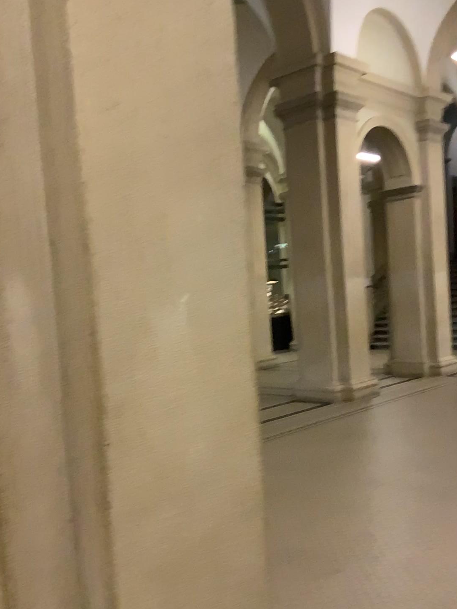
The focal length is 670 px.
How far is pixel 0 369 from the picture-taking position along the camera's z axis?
4.85 ft

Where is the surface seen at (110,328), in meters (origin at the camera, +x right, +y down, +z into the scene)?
(-0.27, 0.05, 1.51)

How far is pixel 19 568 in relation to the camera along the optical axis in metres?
1.48

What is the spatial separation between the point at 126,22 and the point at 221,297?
27.5 inches

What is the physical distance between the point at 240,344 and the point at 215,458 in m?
0.31

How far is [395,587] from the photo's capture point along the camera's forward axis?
11.0ft

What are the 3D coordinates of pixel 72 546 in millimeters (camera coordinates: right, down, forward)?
(-372, 578, 1589)

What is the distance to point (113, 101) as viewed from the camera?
1.54 metres

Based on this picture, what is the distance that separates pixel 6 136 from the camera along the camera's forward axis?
1502 mm

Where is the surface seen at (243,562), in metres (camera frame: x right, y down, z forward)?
(0.04, 0.70, 1.80)

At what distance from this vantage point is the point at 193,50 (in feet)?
5.69

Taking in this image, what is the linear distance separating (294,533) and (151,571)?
2.76 metres

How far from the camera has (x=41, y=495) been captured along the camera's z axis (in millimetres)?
1523

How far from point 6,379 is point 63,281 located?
0.25m

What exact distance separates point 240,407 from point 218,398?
0.29 ft

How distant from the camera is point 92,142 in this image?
149cm

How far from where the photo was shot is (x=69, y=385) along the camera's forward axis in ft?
5.13

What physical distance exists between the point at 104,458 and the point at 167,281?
1.46 ft
